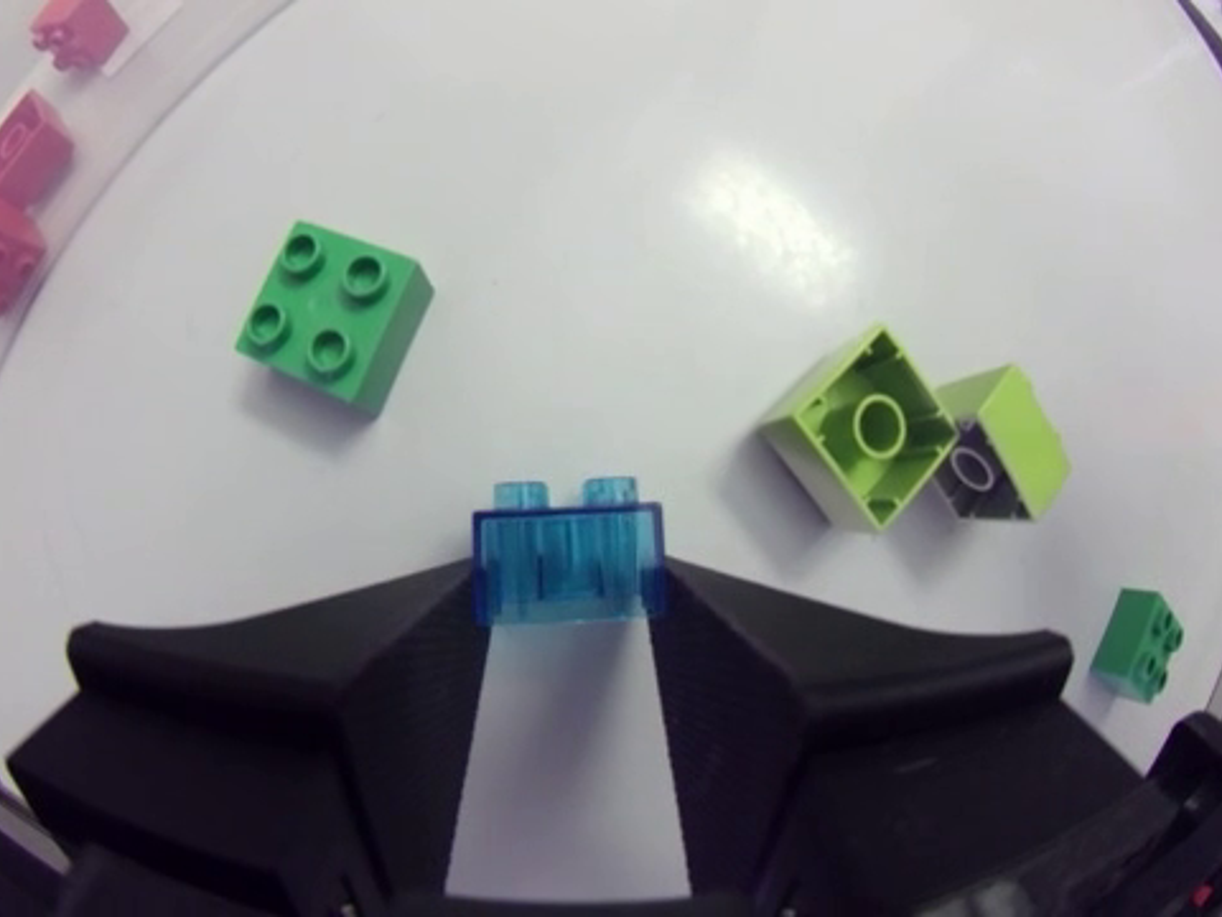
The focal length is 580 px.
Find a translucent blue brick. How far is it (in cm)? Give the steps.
Position in the image: (571, 559)
Edge pixels: (471, 556), (662, 546)
Size in the image = √((662 − 471)² + (556 − 546)²) = 191 px
Real size ≈ 3.2 cm
Distance = focal length × real size ÷ size in the image = 580 × 3.2 ÷ 191 = 9.7 cm
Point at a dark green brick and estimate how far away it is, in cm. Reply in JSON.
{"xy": [334, 314], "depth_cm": 10.8}
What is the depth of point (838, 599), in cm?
12.3
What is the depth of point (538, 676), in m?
0.119
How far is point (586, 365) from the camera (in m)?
0.128
